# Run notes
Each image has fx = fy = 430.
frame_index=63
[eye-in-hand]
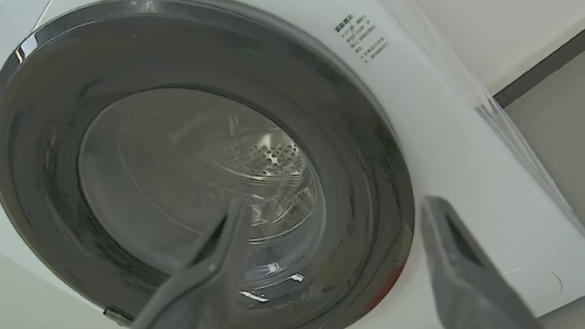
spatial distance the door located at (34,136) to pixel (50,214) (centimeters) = 11.5
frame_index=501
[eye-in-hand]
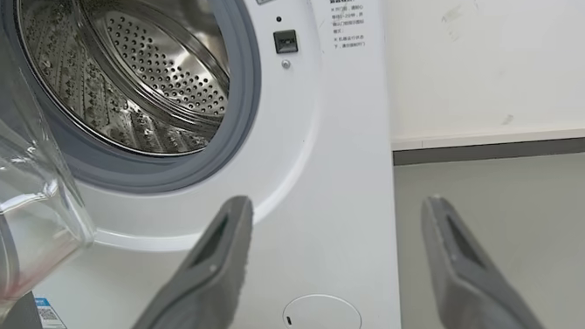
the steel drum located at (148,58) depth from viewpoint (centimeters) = 89.5
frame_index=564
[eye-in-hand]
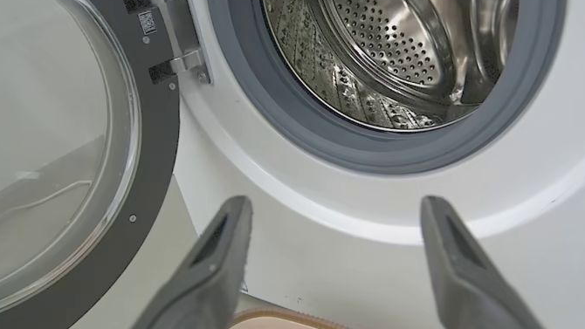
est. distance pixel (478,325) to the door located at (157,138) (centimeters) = 47.9
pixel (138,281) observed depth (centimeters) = 88.0
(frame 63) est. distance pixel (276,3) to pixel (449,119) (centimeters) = 20.5
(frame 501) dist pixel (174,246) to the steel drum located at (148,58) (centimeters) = 45.9
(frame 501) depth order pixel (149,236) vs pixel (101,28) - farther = pixel (101,28)
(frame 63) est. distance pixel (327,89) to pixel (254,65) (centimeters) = 7.0
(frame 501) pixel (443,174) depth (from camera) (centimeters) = 107.0
